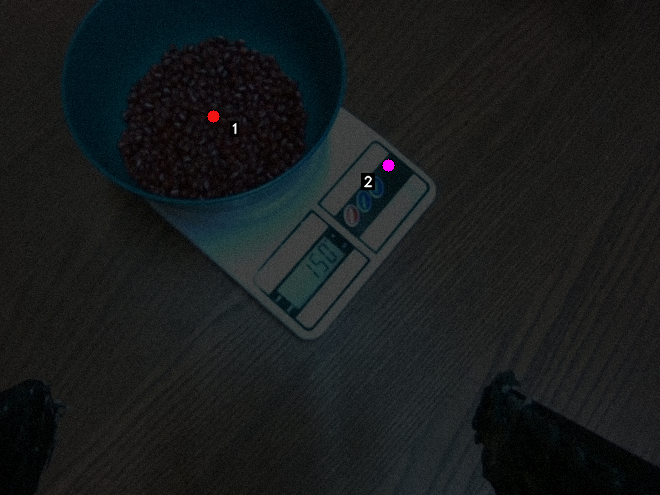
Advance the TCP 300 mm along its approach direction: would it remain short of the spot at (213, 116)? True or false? false
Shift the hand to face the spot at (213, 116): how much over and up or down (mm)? left by 40, up by 19
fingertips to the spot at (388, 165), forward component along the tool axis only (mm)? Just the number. 253
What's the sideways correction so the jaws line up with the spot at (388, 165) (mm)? right by 86
